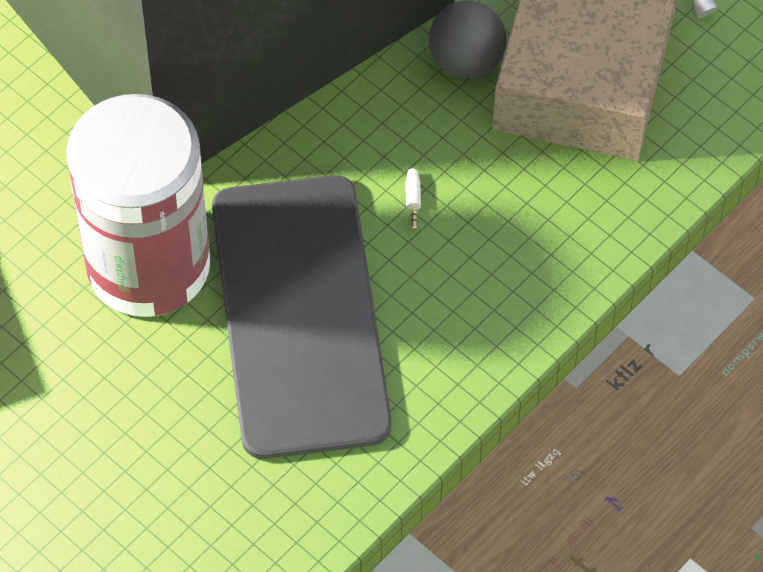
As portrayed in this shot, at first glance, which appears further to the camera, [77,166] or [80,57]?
[80,57]

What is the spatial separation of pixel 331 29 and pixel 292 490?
25.5cm

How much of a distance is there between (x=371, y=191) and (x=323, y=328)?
0.304 ft

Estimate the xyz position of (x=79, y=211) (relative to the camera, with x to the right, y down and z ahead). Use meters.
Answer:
(-0.152, -0.038, 1.435)

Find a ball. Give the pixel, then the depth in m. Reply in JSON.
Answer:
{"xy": [467, 39], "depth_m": 1.543}

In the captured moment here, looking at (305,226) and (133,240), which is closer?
(133,240)

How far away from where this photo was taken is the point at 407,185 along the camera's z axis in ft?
5.040

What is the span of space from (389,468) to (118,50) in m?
0.257

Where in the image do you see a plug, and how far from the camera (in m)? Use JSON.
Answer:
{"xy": [413, 196], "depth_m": 1.531}

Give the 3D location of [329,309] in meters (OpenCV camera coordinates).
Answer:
(-0.027, 0.012, 1.497)

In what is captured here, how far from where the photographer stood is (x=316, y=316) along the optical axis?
4.904 feet

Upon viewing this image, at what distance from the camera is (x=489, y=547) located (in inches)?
87.08

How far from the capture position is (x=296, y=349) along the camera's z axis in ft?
4.873

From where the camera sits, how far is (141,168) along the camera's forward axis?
1405 mm

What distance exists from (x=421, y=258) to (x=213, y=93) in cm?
14.2

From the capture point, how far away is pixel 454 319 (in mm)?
1504

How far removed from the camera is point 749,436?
2260 millimetres

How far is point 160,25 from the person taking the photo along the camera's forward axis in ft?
4.645
